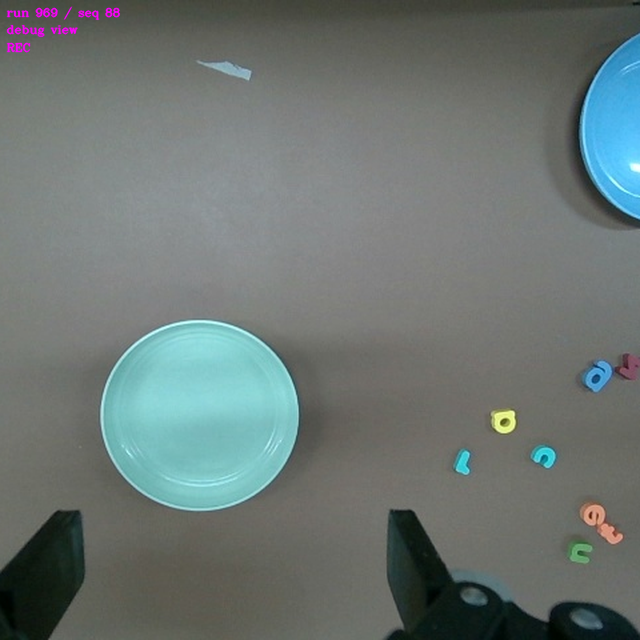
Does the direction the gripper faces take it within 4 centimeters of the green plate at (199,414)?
No
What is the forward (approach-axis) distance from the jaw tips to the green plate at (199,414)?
37.2 centimeters
